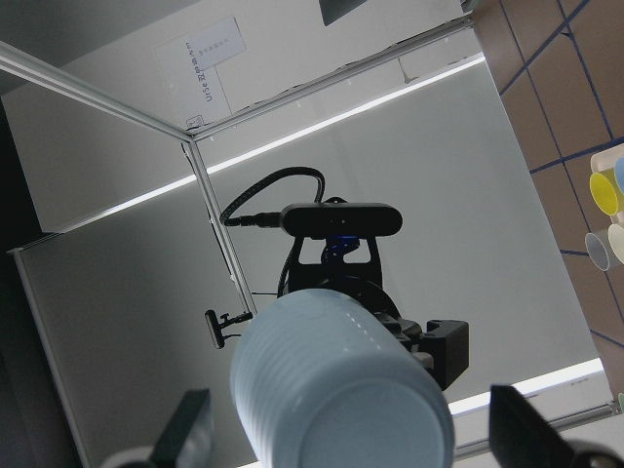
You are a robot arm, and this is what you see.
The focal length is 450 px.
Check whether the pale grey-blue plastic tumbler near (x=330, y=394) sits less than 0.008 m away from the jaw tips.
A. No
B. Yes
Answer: A.
